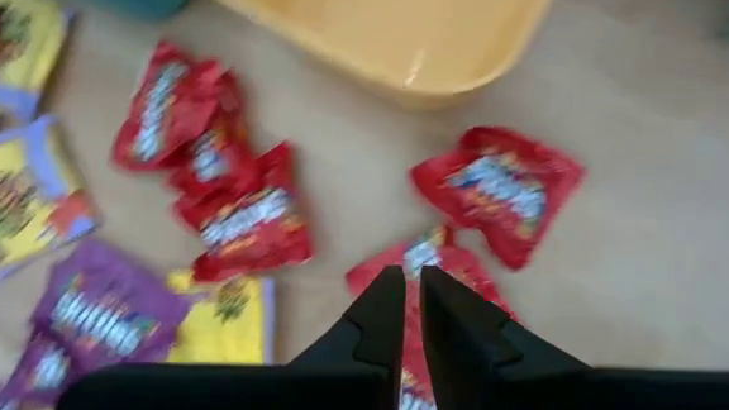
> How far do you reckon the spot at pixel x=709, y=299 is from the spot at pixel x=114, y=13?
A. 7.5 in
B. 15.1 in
B. 15.1 in
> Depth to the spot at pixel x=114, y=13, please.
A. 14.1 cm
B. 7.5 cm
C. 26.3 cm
C. 26.3 cm
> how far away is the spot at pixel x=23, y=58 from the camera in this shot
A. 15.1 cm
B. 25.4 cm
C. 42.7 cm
B. 25.4 cm
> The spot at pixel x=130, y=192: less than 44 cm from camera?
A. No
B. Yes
B. Yes
